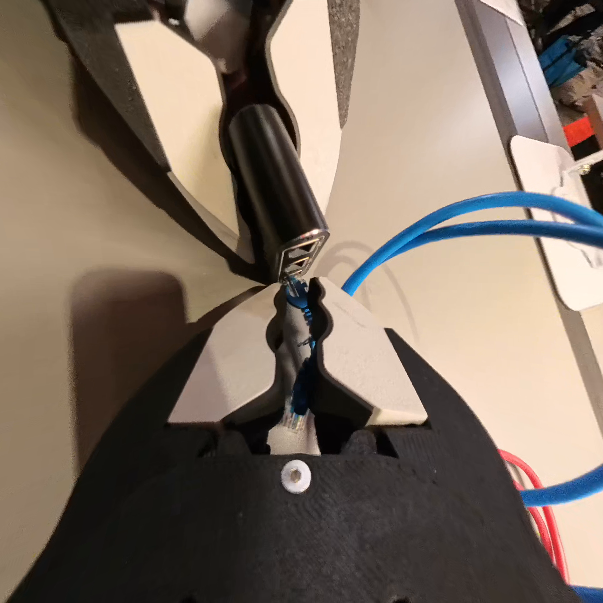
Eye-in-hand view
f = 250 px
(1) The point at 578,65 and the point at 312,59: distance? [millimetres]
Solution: 4368 millimetres
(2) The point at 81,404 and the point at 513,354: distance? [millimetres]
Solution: 323 millimetres
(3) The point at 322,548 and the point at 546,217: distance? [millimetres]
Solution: 422 millimetres
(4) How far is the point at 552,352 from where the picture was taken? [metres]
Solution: 0.264 metres
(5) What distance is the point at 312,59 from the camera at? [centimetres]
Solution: 9.6 centimetres
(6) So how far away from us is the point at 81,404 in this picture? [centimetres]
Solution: 11.2 centimetres
